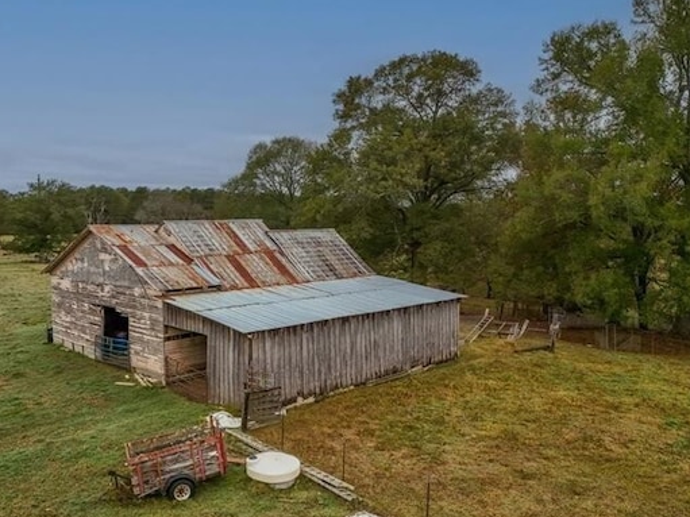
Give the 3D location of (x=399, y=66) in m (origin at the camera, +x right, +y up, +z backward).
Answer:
(2.76, 9.94, -29.26)

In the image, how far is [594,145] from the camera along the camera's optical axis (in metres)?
24.7

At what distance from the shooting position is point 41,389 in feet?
52.6

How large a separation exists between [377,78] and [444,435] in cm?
2169

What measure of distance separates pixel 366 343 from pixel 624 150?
1396 centimetres

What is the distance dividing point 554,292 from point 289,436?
1752 centimetres

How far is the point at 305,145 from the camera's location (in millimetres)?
48842

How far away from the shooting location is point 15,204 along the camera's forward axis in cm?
5302

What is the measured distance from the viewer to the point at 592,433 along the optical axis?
1324cm

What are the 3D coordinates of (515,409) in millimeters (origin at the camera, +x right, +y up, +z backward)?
(4429, -3956, -14803)

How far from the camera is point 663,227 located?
22.7 metres

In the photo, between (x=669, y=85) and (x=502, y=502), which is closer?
(x=502, y=502)

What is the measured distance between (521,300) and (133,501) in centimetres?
2446

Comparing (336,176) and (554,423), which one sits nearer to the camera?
(554,423)

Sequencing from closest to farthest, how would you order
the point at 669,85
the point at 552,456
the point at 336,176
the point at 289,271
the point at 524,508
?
1. the point at 524,508
2. the point at 552,456
3. the point at 289,271
4. the point at 669,85
5. the point at 336,176

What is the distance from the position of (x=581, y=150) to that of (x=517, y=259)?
6049mm

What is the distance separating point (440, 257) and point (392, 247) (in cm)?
296

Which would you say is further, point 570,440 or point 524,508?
point 570,440

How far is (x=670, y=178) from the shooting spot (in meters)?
24.1

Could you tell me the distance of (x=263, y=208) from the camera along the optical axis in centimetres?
4706

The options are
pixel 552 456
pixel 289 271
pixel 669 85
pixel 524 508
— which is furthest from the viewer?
pixel 669 85

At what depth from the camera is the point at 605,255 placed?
2453 centimetres

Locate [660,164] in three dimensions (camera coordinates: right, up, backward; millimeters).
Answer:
(12460, 3735, -22877)
